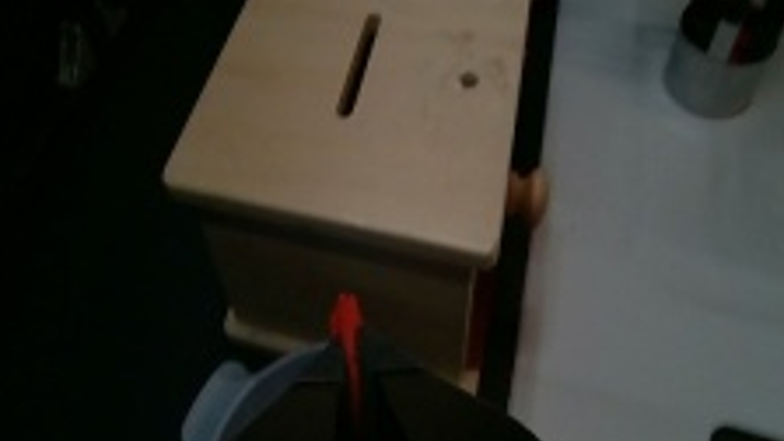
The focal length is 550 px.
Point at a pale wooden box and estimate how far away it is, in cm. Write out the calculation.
Location: (365, 117)
Edges: (188, 123), (506, 176)
Apparent span = √((506 - 188)² + (176 - 123)²) = 322 px
Real span ≈ 15.5 cm
Distance from the camera = focal length × real span / apparent span = 550 × 15.5 / 322 = 26.5 cm
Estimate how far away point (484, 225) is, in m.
0.227
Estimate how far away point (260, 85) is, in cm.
28.3
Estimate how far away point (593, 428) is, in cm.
29.9
